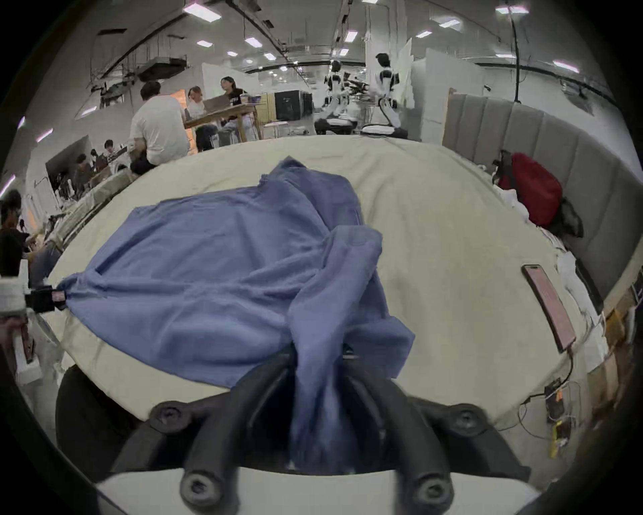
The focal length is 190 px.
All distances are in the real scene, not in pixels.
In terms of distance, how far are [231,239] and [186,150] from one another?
69.77 inches

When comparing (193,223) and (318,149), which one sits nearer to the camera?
(193,223)

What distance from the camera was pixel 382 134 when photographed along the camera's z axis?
2.26 metres

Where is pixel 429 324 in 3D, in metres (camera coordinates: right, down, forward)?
(0.110, 0.068, 0.167)

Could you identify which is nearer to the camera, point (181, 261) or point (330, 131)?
point (181, 261)

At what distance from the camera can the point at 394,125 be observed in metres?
2.26

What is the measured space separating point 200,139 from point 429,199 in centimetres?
291.8

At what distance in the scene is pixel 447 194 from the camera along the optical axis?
367 mm

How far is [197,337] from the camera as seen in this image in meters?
0.13

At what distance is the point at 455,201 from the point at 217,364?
49.6 cm

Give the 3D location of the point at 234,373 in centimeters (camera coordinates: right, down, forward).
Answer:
(-6.9, 9.1, 12.3)

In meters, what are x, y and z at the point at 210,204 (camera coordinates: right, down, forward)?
(-0.231, -0.111, 0.346)

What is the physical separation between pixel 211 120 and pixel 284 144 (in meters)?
1.38

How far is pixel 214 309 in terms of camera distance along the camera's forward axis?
0.15 meters

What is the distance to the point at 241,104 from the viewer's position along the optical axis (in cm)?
128.3

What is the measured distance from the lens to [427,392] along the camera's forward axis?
0.399 feet

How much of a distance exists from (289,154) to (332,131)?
3.13 meters

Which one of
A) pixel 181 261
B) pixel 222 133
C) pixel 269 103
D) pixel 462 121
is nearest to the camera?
pixel 181 261

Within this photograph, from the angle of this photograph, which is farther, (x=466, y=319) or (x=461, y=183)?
(x=461, y=183)

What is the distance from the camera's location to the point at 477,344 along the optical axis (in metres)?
0.14

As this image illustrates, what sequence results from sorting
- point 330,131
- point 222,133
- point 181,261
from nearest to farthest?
point 181,261, point 222,133, point 330,131

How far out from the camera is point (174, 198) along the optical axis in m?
0.39

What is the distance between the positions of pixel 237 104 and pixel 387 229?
243.8 centimetres
